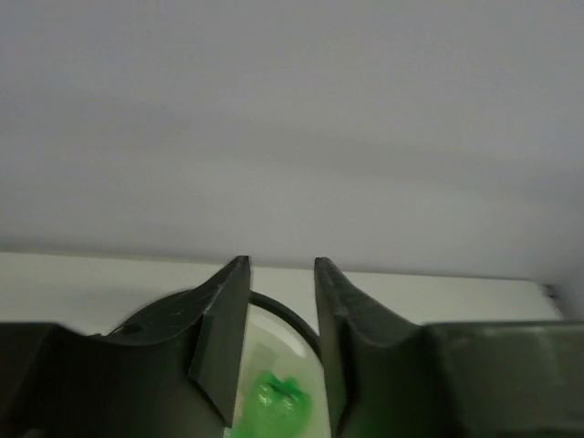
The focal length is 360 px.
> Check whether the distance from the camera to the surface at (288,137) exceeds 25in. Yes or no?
No
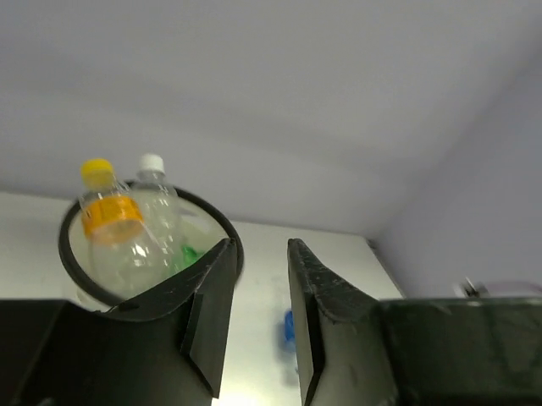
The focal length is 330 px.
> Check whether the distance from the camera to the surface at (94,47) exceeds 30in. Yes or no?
No
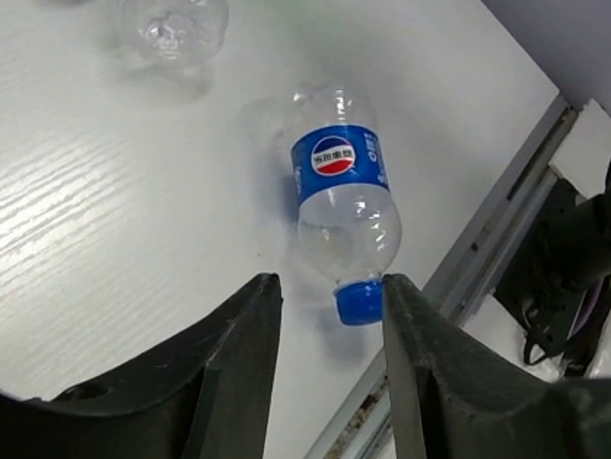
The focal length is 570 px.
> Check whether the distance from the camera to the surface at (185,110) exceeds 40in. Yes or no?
No
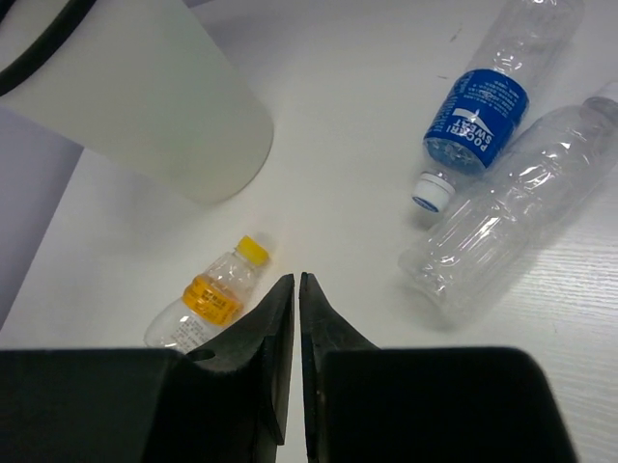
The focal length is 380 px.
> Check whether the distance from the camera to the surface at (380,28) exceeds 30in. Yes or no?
No
